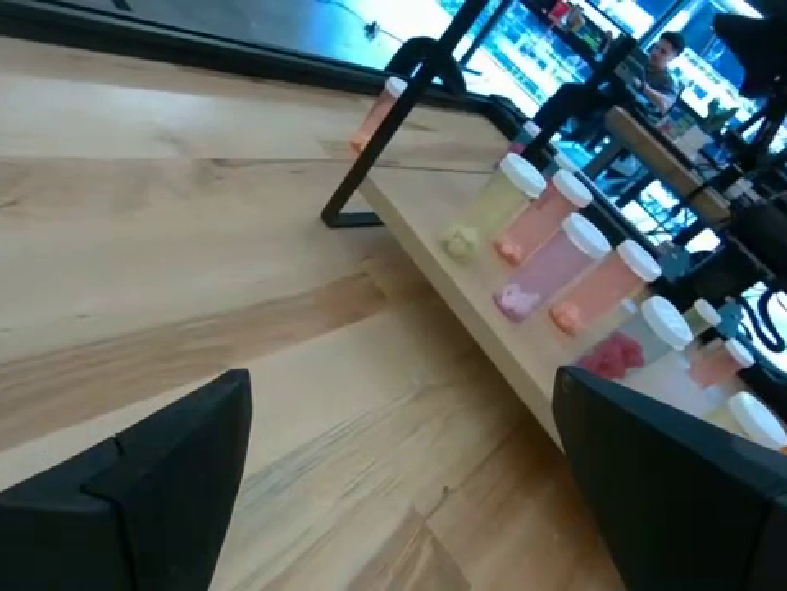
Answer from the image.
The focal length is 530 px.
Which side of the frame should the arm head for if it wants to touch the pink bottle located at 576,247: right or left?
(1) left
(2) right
2
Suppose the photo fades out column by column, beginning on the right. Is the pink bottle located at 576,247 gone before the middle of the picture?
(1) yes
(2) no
1
